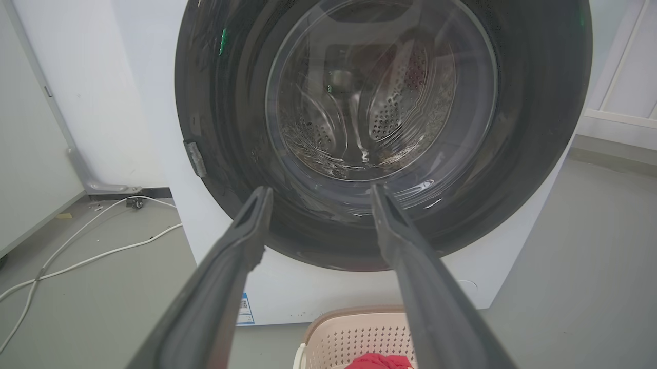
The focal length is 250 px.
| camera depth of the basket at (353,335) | 0.470 m. |
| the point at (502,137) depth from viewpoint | 0.336 m. |
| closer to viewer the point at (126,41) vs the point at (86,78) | The point at (126,41). |
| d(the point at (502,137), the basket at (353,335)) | 0.424 m. |
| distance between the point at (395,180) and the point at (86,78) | 1.046 m. |
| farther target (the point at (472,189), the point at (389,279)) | The point at (389,279). |
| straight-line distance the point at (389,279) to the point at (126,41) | 0.541 m. |
